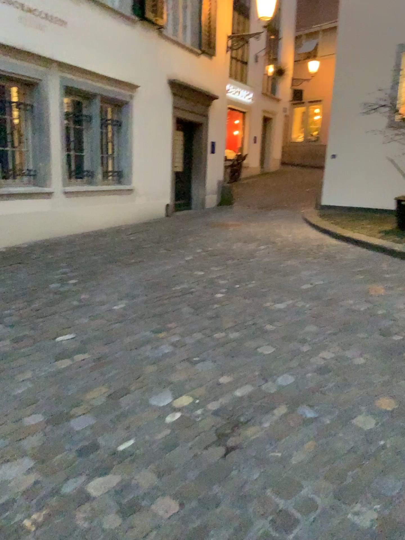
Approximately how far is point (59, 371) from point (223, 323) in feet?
4.20

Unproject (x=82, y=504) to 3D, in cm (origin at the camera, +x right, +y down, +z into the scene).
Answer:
(-43, 87, 161)

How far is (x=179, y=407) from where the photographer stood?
7.36ft

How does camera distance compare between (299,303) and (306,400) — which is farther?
(299,303)

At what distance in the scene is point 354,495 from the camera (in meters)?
1.69

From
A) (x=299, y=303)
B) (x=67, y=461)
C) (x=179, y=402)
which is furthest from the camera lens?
(x=299, y=303)

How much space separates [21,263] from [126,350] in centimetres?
265

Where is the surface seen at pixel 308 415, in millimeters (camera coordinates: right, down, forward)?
(521, 743, 2191)

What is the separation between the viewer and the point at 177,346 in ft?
9.67

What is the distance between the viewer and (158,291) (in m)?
4.09

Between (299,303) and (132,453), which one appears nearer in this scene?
(132,453)

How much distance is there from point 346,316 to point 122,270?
7.83 ft

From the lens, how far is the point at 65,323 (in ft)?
10.8

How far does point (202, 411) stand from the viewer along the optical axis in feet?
7.26

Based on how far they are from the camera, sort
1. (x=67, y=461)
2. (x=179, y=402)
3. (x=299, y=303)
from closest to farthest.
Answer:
(x=67, y=461), (x=179, y=402), (x=299, y=303)

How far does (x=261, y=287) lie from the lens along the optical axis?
4293mm

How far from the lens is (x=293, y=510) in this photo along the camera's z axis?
160 cm

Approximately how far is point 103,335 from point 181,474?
4.87ft

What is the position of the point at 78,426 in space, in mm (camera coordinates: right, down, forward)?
(-570, 748, 2061)

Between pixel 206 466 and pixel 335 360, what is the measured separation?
4.20 feet

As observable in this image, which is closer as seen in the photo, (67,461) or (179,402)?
(67,461)

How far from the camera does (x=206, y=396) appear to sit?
2.35 metres

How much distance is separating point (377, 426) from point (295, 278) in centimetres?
258
